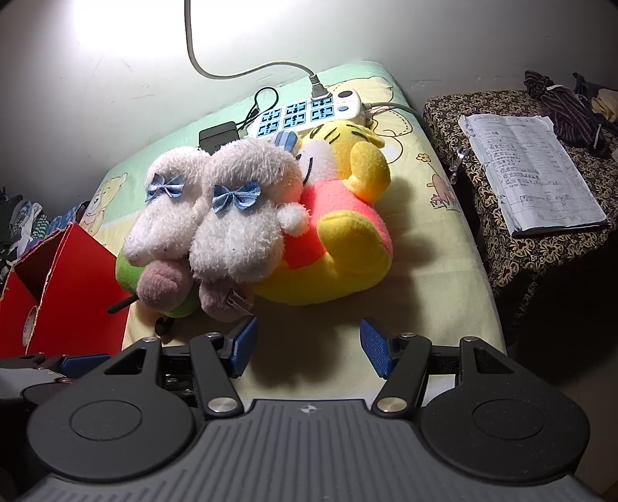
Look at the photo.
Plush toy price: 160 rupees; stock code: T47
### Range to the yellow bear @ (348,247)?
About 17.3 centimetres.

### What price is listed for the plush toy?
160 rupees

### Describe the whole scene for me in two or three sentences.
Several plush toys, including two fluffy pale ones with blue bows and a yellow and pink one, are grouped together in front of a white power strip. A red box is on the left, and an open notebook with writing lies on a dark patterned cloth on the right. Black and blue gripper fingers reach in from the bottom of the view.

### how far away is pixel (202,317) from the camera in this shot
About 28.1 centimetres.

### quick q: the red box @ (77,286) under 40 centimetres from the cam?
Yes.

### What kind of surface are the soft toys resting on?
They are on a surface covered with a pale yellow and green sheet printed with cartoon animals.

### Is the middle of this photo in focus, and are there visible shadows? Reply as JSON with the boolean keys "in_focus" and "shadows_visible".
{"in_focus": true, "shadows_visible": true}

